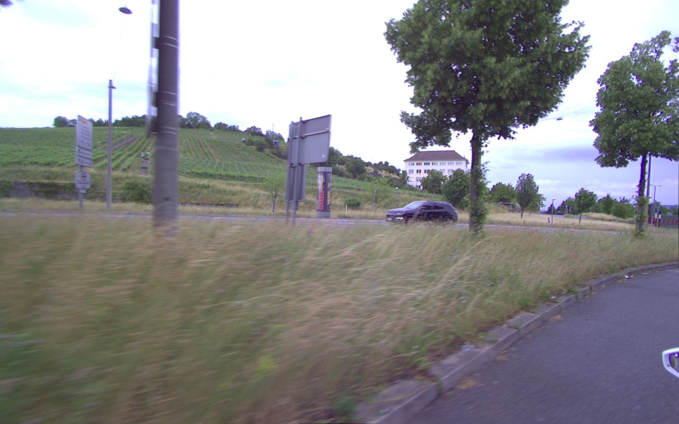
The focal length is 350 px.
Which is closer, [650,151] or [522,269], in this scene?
[522,269]

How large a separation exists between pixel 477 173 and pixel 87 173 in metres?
23.1

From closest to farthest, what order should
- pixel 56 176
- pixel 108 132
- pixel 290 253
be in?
pixel 290 253
pixel 108 132
pixel 56 176

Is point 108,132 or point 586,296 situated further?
point 108,132

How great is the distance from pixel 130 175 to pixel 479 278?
57404mm

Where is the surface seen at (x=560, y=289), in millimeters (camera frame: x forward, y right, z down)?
(6489, 4076, 1346)

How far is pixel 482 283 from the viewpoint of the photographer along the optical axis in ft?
18.4

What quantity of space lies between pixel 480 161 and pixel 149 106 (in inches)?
359

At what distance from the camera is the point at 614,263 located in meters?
10.0

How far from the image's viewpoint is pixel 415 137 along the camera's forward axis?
34.7 ft

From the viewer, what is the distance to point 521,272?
6465 mm

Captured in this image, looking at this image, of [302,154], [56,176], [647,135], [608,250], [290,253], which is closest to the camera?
[290,253]

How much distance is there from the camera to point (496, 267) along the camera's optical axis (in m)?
6.35

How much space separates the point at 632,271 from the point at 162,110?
12520mm

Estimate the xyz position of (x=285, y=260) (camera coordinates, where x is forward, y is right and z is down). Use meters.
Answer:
(5.29, -0.86, 0.67)

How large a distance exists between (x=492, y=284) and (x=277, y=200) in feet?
163

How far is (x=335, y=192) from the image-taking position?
223ft

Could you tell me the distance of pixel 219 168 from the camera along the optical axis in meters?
77.1

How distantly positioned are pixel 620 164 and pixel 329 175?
23.5 metres

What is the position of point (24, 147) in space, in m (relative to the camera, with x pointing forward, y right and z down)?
(78.16, -71.24, -14.42)

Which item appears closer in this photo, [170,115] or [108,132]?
[170,115]

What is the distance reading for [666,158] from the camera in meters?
14.9

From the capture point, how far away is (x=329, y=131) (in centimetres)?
877
